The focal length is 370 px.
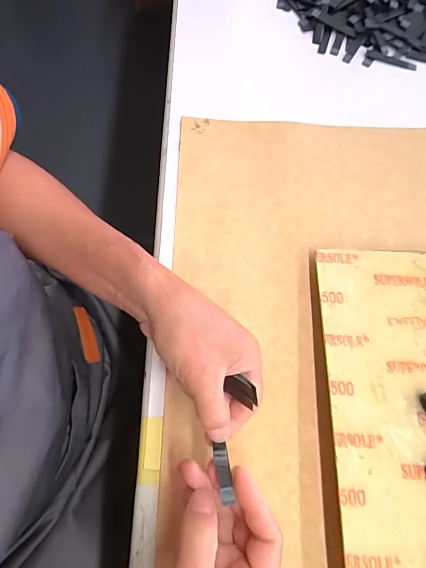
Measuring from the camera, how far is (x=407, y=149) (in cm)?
38.6

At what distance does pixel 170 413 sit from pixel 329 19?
459mm

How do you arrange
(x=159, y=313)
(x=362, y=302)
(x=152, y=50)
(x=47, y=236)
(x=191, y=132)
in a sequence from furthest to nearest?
(x=152, y=50) → (x=191, y=132) → (x=362, y=302) → (x=47, y=236) → (x=159, y=313)

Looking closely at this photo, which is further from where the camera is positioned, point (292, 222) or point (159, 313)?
point (292, 222)

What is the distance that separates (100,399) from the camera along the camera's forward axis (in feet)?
1.506

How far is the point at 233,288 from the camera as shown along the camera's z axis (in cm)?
34.1

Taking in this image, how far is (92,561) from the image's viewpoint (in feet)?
1.332

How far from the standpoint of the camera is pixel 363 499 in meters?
0.299

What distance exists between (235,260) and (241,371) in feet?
0.373

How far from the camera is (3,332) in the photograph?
24.8 centimetres

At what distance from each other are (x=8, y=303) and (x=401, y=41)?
0.488 m

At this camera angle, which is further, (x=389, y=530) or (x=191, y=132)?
(x=191, y=132)

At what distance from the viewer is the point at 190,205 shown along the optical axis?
35.5 cm

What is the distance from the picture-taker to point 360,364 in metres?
0.321

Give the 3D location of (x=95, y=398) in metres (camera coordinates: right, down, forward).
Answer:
(-0.137, 0.128, 0.434)

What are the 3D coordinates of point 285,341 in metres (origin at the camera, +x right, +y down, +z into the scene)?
(0.061, 0.047, 0.336)

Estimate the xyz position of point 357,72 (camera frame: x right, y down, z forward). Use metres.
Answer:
(0.168, -0.247, 0.408)

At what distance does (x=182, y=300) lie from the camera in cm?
25.6

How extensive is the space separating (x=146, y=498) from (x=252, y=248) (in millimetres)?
220

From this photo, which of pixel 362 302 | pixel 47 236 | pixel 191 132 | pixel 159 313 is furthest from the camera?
pixel 191 132

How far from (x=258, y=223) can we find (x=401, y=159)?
0.169 m

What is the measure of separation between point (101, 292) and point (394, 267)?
25.9 centimetres

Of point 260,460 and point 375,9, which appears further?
point 375,9
